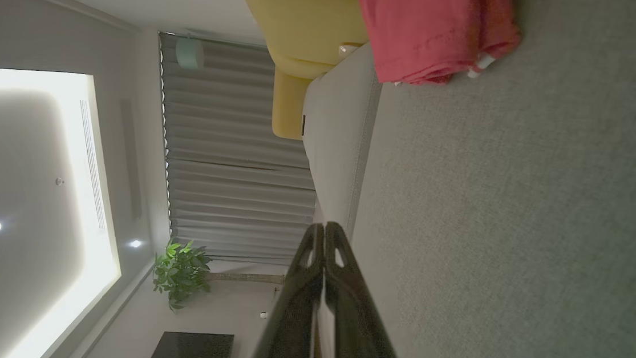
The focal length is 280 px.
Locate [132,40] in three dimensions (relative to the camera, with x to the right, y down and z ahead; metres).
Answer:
(-2.171, -1.609, 3.409)

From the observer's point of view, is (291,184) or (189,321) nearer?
(189,321)

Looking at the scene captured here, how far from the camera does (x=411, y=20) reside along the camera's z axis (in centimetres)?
19.9

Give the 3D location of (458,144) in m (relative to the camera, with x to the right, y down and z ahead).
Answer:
(0.096, -0.023, 0.193)

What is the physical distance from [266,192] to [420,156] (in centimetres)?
390.3

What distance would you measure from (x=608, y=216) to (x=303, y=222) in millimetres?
4112

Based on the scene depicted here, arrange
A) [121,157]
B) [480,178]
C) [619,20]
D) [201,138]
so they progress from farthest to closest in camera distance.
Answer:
[201,138] > [121,157] > [480,178] > [619,20]

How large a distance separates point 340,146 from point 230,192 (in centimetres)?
354.0

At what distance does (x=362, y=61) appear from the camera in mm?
670

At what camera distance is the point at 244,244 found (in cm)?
423.8

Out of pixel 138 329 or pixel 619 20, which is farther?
pixel 138 329

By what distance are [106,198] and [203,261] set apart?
4.155 feet

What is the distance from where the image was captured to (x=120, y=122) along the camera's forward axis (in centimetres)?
327.0

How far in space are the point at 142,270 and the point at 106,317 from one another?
1.061 meters

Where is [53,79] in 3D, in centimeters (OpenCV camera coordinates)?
(-208.6, -79.1, 224.1)

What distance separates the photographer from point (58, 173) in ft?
7.604

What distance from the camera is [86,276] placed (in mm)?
2651

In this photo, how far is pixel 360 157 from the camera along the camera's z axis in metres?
0.643

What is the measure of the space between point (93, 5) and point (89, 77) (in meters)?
0.609

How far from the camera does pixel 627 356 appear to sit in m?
0.088

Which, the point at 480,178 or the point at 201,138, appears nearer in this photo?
the point at 480,178

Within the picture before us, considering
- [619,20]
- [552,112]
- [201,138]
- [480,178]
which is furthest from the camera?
[201,138]

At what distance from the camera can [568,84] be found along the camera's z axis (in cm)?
12.5
